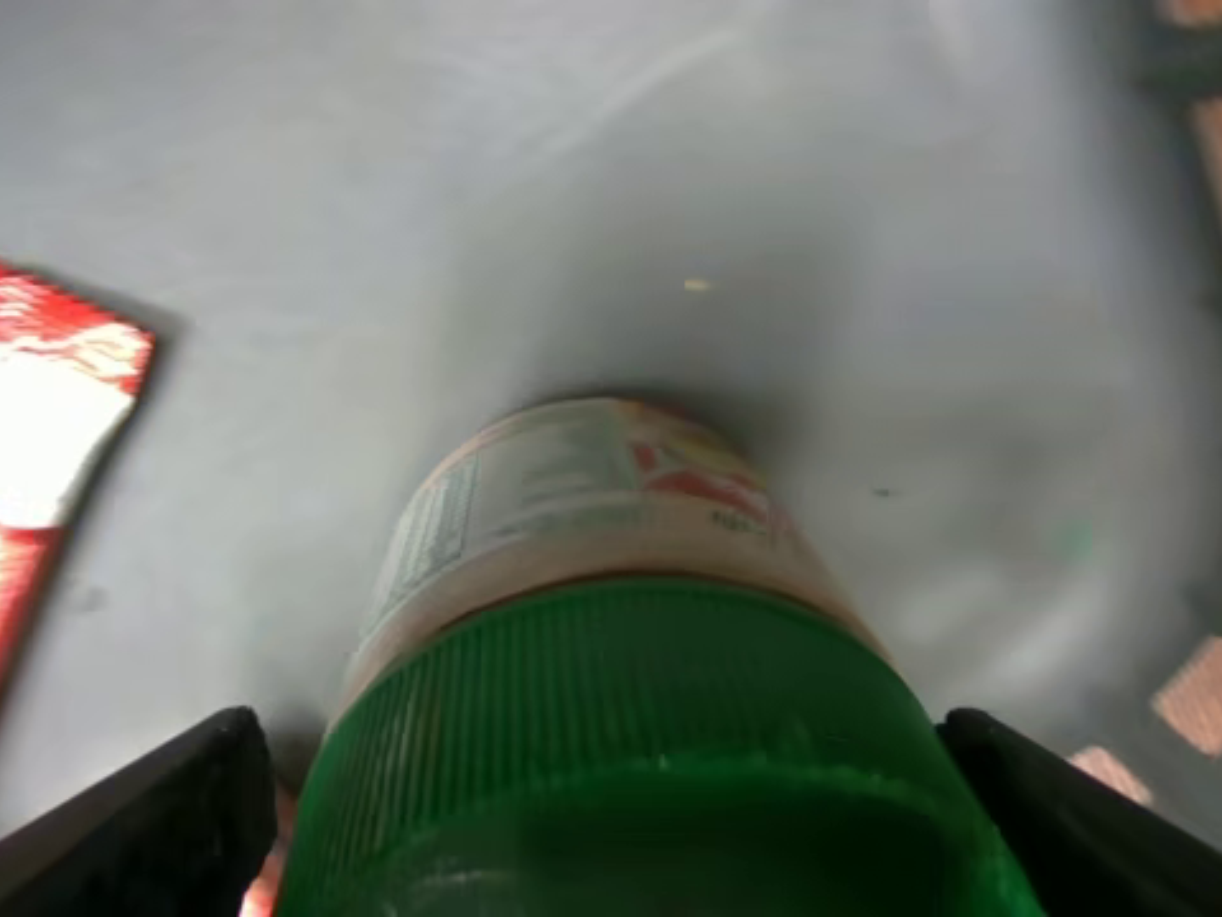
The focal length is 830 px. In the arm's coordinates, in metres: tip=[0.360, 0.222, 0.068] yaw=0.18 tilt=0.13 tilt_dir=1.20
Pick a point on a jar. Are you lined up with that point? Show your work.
Jar: at (551, 510)
Going straight down, the gripper lands at: (582, 552)
Error right in the picture ≈ -0.005 m
Error up in the picture ≈ 0.027 m
Picture right, in the arm's axes = (cos(yaw), sin(yaw)) = (cos(0.18), sin(0.18)) = (0.984, 0.179)
Picture up, in the arm's axes = (-sin(yaw), cos(yaw)) = (-0.179, 0.984)
Move = error right * picture right + error up * picture up = -0.005 * (0.984, 0.179) + 0.027 * (-0.179, 0.984) = (-0.010, 0.026) m
Target = tip + move = (0.360, 0.222) + (-0.010, 0.026) = (0.350, 0.248) m
Length of the move = sqrt((-0.010)^2 + 0.026^2) = 0.028 m
Lined up (within 0.02 m)? 0.028 >= 0.02, so no
